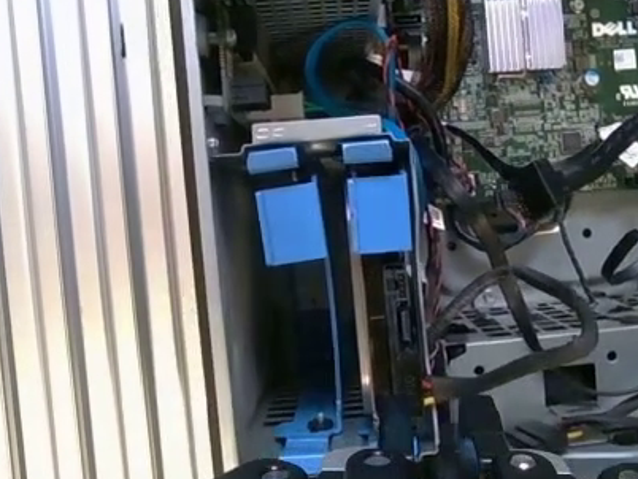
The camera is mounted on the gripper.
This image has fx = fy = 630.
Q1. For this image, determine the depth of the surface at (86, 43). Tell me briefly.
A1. I'd estimate 14.7 inches.

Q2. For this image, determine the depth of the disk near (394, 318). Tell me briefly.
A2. I'd estimate 8.7 inches.

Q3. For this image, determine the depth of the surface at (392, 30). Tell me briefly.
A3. I'd estimate 13.3 inches.

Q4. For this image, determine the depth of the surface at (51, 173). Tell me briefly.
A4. I'd estimate 14.9 inches.

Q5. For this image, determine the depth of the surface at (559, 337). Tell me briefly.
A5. I'd estimate 10.6 inches.

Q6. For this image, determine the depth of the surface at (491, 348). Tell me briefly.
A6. I'd estimate 10.6 inches.

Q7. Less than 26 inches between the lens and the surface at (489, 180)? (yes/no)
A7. Yes

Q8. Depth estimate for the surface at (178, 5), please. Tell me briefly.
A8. Roughly 7.9 inches from the viewpoint.

